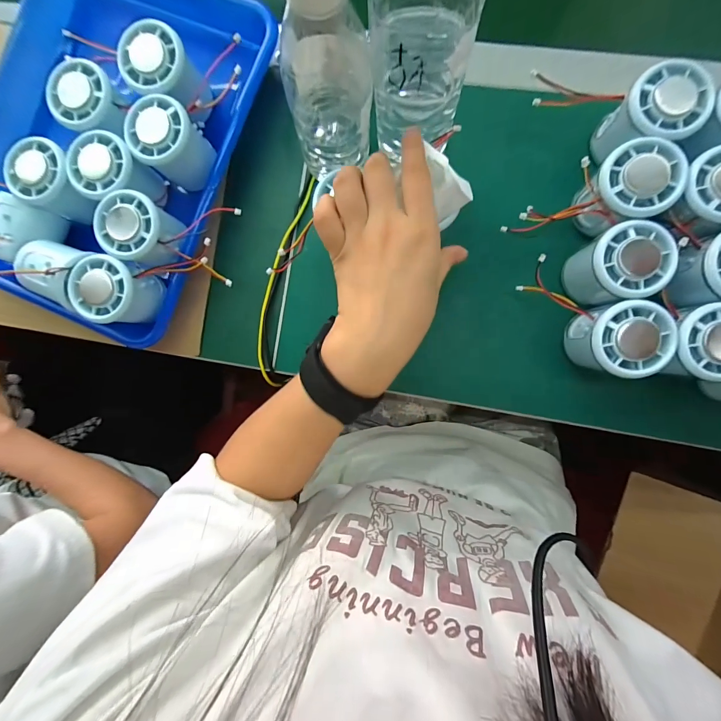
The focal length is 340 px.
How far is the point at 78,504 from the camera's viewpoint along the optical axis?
0.381 meters

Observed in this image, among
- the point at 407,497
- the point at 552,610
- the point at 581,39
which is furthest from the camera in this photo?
the point at 581,39

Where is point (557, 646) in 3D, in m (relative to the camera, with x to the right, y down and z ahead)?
(0.116, 0.168, 0.197)

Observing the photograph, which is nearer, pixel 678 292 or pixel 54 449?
pixel 678 292

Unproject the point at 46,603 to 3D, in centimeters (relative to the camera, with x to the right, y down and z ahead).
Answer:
(-24.0, 18.6, 25.6)

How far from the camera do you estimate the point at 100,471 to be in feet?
1.311

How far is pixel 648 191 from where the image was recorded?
248 mm

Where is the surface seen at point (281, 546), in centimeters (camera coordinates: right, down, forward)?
(-6.2, 14.6, 26.3)

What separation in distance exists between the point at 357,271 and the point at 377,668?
0.740ft

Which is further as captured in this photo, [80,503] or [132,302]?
[80,503]

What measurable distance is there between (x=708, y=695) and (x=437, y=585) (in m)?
0.153

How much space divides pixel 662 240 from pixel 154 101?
412 millimetres

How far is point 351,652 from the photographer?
0.184m

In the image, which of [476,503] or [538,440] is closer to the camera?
[476,503]

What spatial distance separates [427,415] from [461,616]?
0.829 feet

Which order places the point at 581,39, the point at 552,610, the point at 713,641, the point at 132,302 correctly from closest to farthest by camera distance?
the point at 552,610
the point at 132,302
the point at 713,641
the point at 581,39

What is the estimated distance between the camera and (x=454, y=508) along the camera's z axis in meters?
0.325

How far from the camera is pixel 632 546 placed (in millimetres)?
402

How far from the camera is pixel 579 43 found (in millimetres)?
1355

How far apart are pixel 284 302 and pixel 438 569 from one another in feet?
0.876

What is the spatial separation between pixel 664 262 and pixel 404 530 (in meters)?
0.291

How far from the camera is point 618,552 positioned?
40.7cm

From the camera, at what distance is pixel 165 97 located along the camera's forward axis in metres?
0.271
